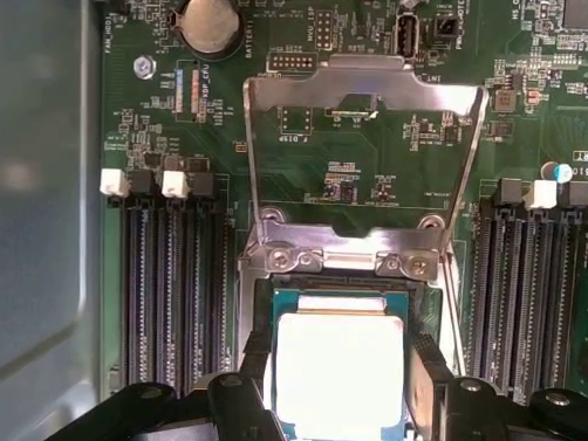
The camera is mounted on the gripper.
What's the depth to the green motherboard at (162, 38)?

Maybe 0.159 meters.

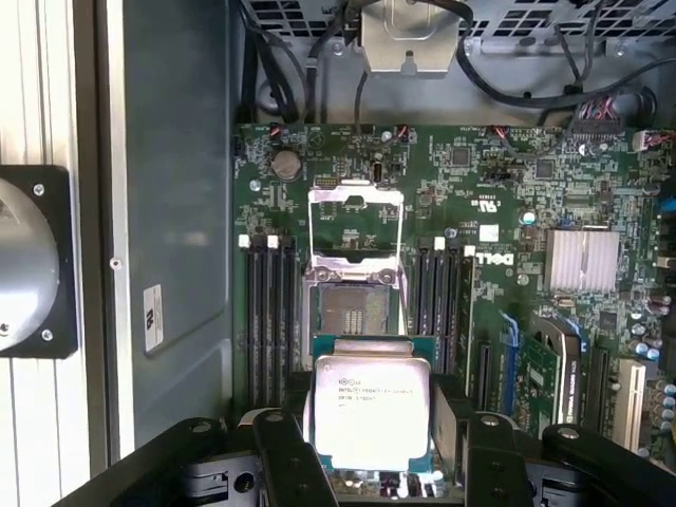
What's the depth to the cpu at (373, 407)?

Maybe 0.149 meters.

